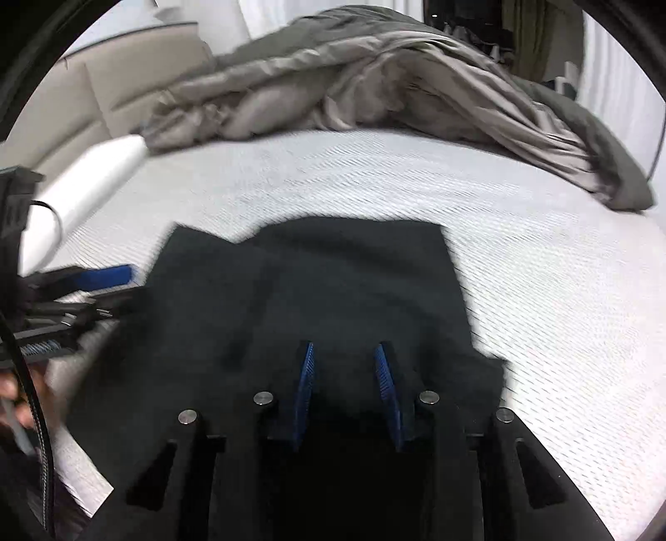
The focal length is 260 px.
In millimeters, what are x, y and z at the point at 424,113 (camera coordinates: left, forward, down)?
(-200, 484, -388)

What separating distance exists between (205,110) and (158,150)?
0.672ft

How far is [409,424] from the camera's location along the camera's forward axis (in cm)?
6.9

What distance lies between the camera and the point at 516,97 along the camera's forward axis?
34.9 cm

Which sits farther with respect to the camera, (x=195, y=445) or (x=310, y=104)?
(x=310, y=104)

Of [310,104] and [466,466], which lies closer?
[466,466]

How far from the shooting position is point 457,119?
0.46 meters

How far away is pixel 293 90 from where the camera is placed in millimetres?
444

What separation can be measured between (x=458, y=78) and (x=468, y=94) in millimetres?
45

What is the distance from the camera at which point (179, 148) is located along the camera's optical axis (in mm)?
536

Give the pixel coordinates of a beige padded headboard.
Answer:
(117, 83)

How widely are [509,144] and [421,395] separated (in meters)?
0.64

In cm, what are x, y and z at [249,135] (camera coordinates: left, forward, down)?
(21.8, 52.3, -34.7)

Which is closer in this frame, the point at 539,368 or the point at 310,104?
the point at 539,368

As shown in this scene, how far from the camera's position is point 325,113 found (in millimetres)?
509

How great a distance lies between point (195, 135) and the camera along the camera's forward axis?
50.3 centimetres

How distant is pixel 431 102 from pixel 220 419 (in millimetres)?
638

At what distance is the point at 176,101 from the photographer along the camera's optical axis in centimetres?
42.0
